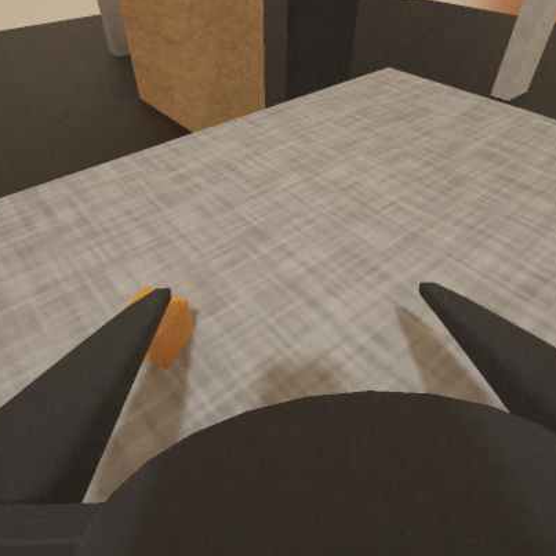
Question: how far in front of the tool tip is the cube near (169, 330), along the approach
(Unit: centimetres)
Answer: Around 0.7 centimetres.

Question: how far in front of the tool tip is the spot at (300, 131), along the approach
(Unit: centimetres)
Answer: Around 21.3 centimetres.

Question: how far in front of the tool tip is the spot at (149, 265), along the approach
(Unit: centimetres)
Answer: Around 6.8 centimetres.

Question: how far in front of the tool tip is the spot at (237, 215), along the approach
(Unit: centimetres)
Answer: Around 10.8 centimetres.

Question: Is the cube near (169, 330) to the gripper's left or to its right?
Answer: Left.

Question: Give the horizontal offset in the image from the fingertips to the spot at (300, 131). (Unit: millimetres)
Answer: Right 18 millimetres.

